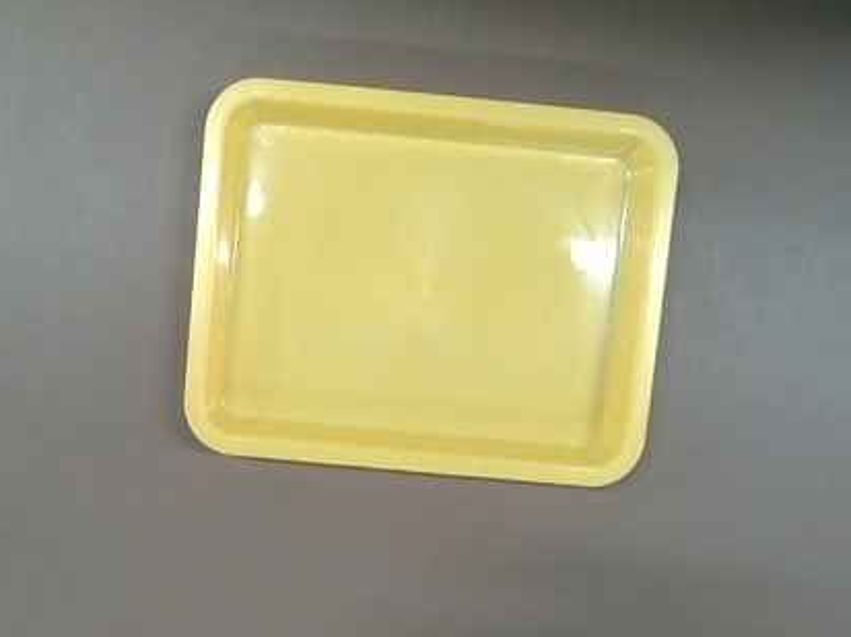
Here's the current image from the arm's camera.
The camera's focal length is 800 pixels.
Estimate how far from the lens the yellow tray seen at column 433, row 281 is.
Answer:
58.9 cm
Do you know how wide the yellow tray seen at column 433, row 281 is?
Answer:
33.6 cm
